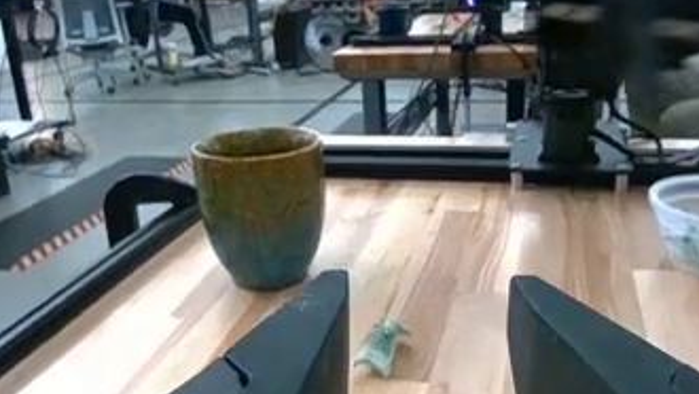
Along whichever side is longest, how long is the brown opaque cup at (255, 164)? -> It's about 13.0 centimeters long.
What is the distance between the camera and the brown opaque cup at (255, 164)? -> 49.7 centimeters, roughly.
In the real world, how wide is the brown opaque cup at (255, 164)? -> Somewhere near 9.2 centimeters.
